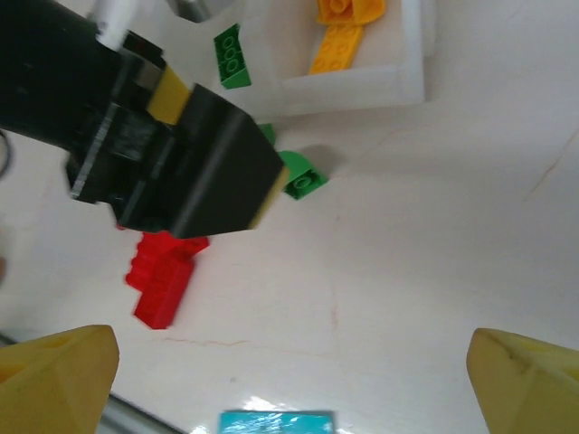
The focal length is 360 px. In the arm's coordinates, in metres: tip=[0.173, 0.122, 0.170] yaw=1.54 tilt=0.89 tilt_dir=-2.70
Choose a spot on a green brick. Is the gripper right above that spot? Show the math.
Green brick: at (303, 174)
Spot straight below the gripper: (413, 333)
Offset right in the image ≈ -0.069 m
Offset up in the image ≈ 0.117 m
Image right, in the arm's axes = (cos(yaw), sin(yaw)) = (cos(1.54), sin(1.54)) = (0.031, 1.000)
Image up, in the arm's axes = (-sin(yaw), cos(yaw)) = (-1.000, 0.031)
Move = offset right * image right + offset up * image up = -0.069 * (0.031, 1.000) + 0.117 * (-1.000, 0.031) = (-0.119, -0.065) m
Target = tip + move = (0.173, 0.122) + (-0.119, -0.065) = (0.054, 0.057) m
Distance to move = sqrt((-0.119)^2 + (-0.065)^2) = 0.136 m
Lined up (within 0.02 m)? 0.136 >= 0.02, so no
